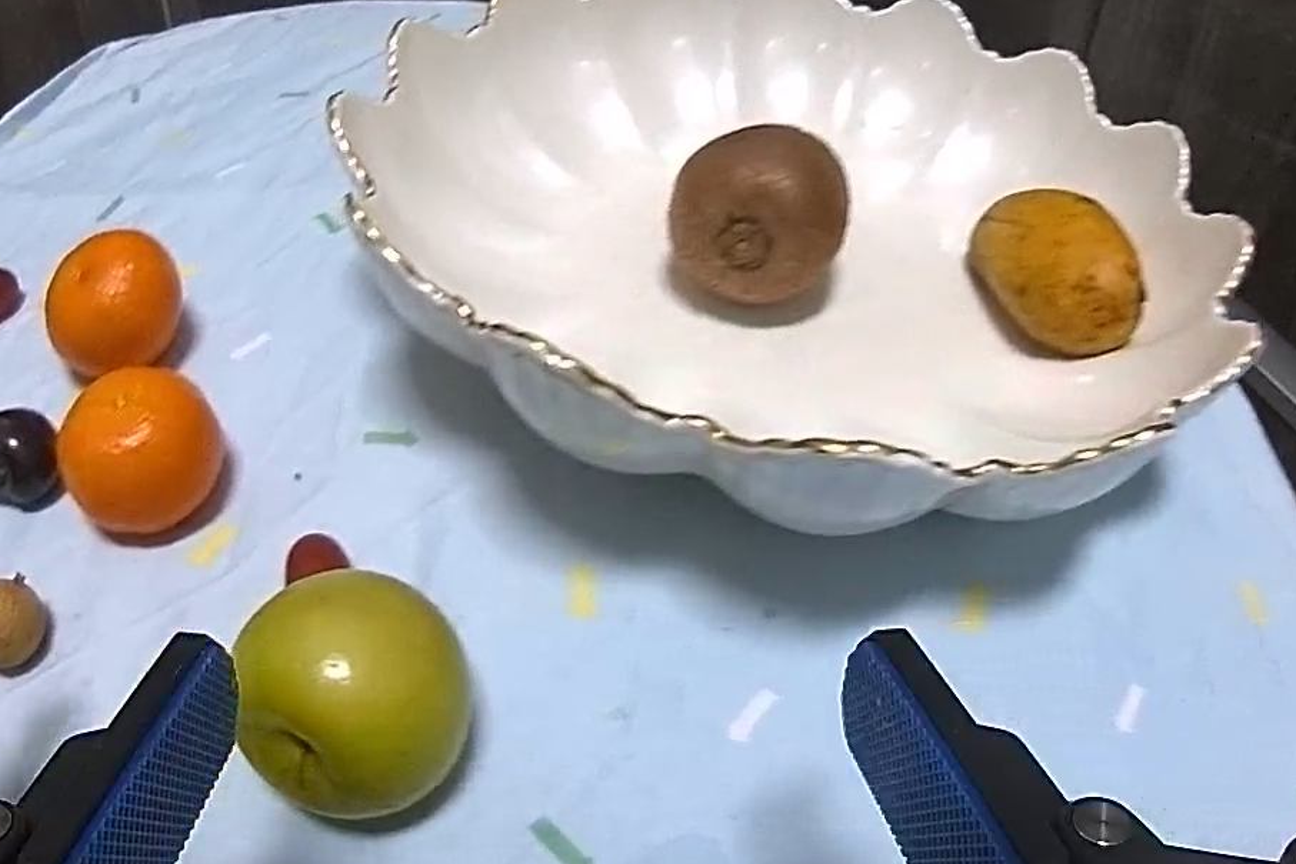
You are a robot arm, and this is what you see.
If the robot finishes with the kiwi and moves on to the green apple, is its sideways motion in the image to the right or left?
Left.
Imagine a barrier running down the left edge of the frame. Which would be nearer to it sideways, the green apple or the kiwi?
The green apple.
